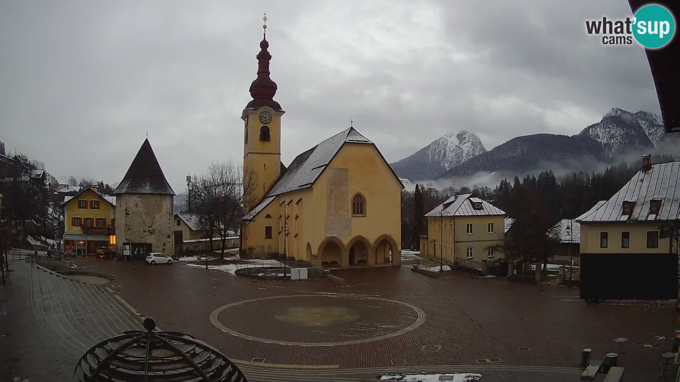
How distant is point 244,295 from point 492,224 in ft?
102

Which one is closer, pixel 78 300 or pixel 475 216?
pixel 78 300

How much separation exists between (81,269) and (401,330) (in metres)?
25.4

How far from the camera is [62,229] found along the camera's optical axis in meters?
69.2

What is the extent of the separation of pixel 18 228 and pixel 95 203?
1058 centimetres

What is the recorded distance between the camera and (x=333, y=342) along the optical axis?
50.9 feet

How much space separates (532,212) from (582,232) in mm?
7211

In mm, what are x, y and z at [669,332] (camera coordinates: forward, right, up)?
(15867, 11452, -4934)

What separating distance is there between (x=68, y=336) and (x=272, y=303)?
9.28 metres

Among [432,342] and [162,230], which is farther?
[162,230]

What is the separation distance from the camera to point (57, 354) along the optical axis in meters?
12.2

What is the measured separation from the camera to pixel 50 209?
7519 centimetres

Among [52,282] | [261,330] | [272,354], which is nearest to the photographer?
[272,354]

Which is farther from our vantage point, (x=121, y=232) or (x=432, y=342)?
(x=121, y=232)

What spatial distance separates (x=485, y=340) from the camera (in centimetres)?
1548

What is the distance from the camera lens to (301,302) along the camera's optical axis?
73.9ft

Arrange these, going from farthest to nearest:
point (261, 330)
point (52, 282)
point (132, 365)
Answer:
point (52, 282)
point (261, 330)
point (132, 365)

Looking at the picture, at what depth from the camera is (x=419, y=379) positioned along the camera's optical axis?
37.5 ft

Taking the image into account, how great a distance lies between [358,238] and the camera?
122ft

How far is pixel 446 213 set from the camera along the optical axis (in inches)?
1895

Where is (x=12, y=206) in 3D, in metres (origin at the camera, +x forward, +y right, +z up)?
(39.94, -28.67, -1.35)

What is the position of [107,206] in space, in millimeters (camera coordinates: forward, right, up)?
(51156, -26077, -1688)

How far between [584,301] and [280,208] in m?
29.6
